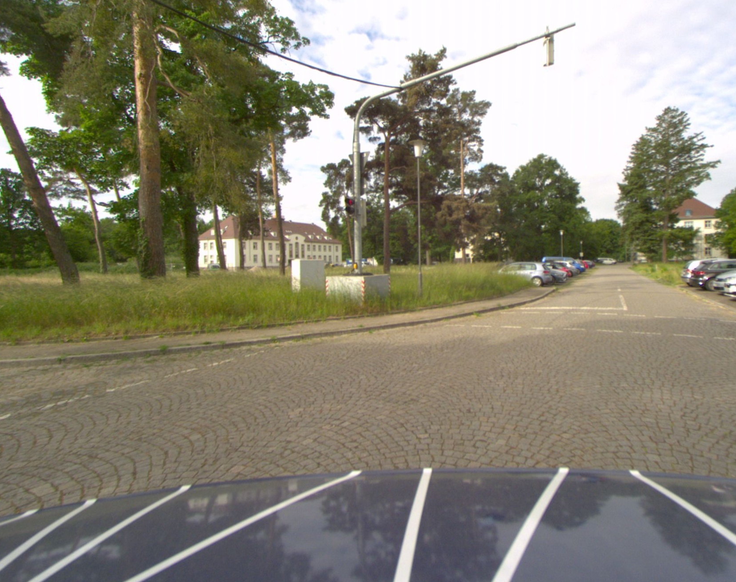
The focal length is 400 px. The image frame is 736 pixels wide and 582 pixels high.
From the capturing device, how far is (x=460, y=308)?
44.6ft

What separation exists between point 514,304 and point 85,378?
12535 mm

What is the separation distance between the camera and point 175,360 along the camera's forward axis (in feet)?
27.3

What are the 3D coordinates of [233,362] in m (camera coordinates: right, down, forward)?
(-2.34, 1.27, 7.89)

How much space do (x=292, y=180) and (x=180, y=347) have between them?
44.0m

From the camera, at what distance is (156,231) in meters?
13.8

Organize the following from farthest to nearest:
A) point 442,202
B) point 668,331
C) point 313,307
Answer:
point 442,202
point 313,307
point 668,331

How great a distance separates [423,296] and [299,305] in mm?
4157

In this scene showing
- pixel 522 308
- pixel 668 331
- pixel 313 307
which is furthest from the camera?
pixel 522 308

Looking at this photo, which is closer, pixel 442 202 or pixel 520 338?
pixel 520 338

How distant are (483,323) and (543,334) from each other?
251 centimetres

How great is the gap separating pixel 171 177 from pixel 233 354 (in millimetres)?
14466

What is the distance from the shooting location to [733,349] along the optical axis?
6.82m

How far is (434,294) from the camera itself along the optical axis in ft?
45.4

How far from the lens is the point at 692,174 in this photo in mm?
61974

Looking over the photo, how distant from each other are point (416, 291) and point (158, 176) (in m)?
8.89

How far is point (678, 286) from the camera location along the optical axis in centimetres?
2120

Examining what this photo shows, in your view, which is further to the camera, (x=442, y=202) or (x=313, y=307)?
(x=442, y=202)

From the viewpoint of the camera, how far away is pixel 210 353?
28.0ft

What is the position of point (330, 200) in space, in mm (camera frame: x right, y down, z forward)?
(-6298, -16991, 76412)

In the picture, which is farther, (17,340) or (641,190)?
(641,190)

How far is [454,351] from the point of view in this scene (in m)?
7.81

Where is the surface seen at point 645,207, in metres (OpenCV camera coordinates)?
(53.74, -15.82, 69.59)
